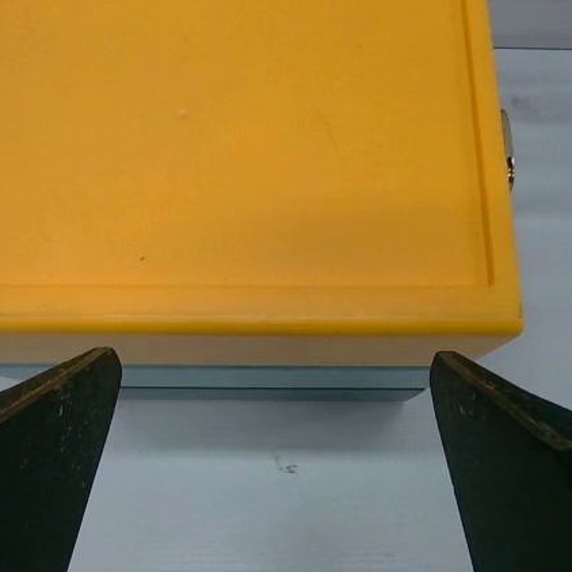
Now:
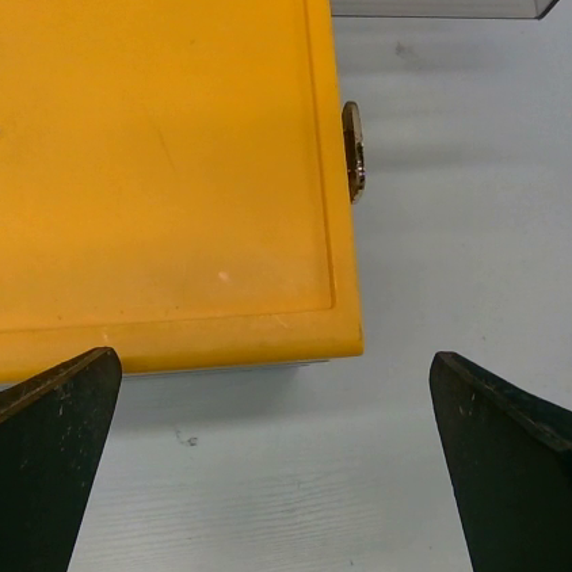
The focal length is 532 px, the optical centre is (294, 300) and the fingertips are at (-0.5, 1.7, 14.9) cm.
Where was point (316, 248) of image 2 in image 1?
[473, 229]
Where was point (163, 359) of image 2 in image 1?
[322, 323]
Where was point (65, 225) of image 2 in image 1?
[236, 197]
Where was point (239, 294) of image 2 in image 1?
[397, 268]
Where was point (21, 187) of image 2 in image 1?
[199, 163]
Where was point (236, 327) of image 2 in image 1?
[393, 298]
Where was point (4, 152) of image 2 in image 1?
[188, 133]
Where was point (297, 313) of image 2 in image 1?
[455, 288]
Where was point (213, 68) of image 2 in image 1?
[377, 68]
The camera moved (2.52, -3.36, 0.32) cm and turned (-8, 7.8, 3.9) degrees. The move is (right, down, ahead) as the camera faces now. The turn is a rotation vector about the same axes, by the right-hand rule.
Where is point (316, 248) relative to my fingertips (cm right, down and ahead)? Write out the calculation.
Match in image 1: (473, 229)
Lens distortion: small
With the camera's turn undone = (473, 229) rotated by (8, -7.8, -3.9) degrees = (392, 146)
Shift in y = 146 − 248 = -102 px
Pixels from centre = 146 − 300 = -154 px
Depth = (focal length × move down − pixels from centre × move ahead) / shift = (532 × (-3.36) − (-154) × 0.32) / (-102) = (-1787.52 − (-49.28)) / (-102) = -1738.24 / (-102) = 17.0 cm
Right of the camera = (x − centre x) × depth / focal length = (316 − 294) × 17.0 / 532 = 0.7 cm
Down from the camera = (y − centre y) × depth / focal length = (248 − 300) × 17.0 / 532 = -1.7 cm
Offset = (right, down, depth) − fingertips = (0.7, -1.7, 17.0) − (-0.5, 1.7, 14.9) = (1.2, -3.4, 2.1) cm
Between the fingers? no
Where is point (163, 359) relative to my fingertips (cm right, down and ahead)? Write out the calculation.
Match in image 1: (322, 323)
Lens distortion: small
With the camera's turn undone = (322, 323) rotated by (8, -7.8, -3.9) degrees = (248, 249)
Shift in y = 249 − 359 = -110 px
Pixels from centre = 249 − 300 = -51 px
Depth = (focal length × move down − pixels from centre × move ahead) / shift = (532 × (-3.36) − (-51) × 0.32) / (-110) = (-1787.52 − (-16.32)) / (-110) = -1771.2 / (-110) = 16.1 cm
Right of the camera = (x − centre x) × depth / focal length = (163 − 294) × 16.1 / 532 = -4.0 cm
Down from the camera = (y − centre y) × depth / focal length = (359 − 300) × 16.1 / 532 = 1.8 cm
Offset = (right, down, depth) − fingertips = (-4.0, 1.8, 16.1) − (-0.5, 1.7, 14.9) = (-3.5, 0.1, 1.2) cm
Between the fingers? maybe
